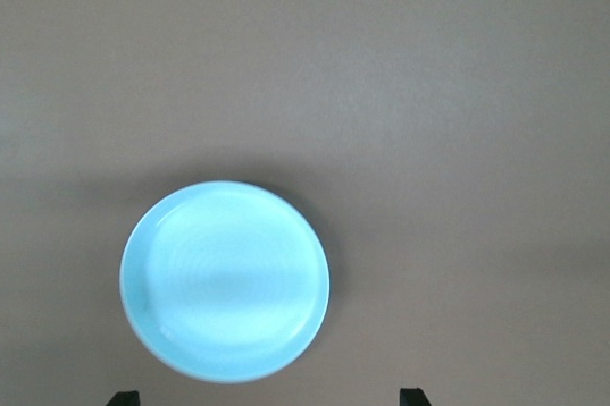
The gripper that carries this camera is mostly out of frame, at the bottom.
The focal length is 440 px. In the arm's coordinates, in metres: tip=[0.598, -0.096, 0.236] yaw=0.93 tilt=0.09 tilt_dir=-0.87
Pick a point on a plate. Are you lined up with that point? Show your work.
Plate: at (224, 272)
Going straight down, the gripper lands at: (289, 251)
Gap right in the image ≈ -0.061 m
Gap up in the image ≈ -0.020 m
Image right, in the arm's axes = (cos(yaw), sin(yaw)) = (cos(0.93), sin(0.93)) = (0.598, 0.802)
Image up, in the arm's axes = (-sin(yaw), cos(yaw)) = (-0.802, 0.598)
Move = gap right * image right + gap up * image up = -0.061 * (0.598, 0.802) + (-0.020) * (-0.802, 0.598) = (-0.020, -0.061) m
Goal = tip + move = (0.598, -0.096) + (-0.020, -0.061) = (0.578, -0.157) m
Distance to move = sqrt((-0.020)^2 + (-0.061)^2) = 0.064 m
Lined up (within 0.02 m)? 0.064 >= 0.02, so no
